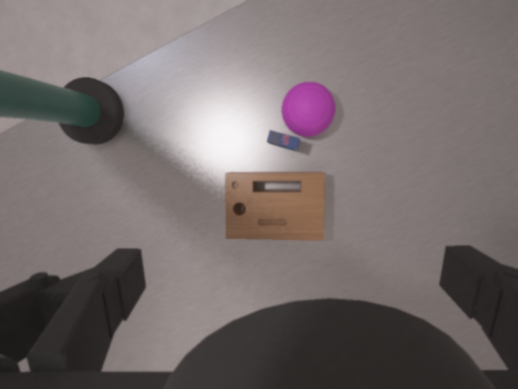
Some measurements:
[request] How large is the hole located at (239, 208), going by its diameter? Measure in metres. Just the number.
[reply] 0.017
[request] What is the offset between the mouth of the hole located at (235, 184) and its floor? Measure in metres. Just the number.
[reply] 0.007
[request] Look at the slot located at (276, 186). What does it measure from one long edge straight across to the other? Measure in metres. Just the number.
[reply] 0.014
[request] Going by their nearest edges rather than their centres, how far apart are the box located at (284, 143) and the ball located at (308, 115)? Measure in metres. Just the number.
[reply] 0.004
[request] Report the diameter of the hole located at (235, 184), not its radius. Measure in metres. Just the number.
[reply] 0.010
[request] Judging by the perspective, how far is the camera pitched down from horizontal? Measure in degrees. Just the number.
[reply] 82
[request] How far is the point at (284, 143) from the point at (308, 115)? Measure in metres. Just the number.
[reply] 0.041
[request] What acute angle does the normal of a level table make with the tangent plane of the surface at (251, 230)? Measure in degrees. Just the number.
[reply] 90
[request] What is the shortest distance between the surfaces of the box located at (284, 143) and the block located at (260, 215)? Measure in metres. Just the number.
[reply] 0.027
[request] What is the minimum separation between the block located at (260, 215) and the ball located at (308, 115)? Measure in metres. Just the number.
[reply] 0.044
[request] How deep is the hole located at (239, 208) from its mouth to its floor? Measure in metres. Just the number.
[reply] 0.028
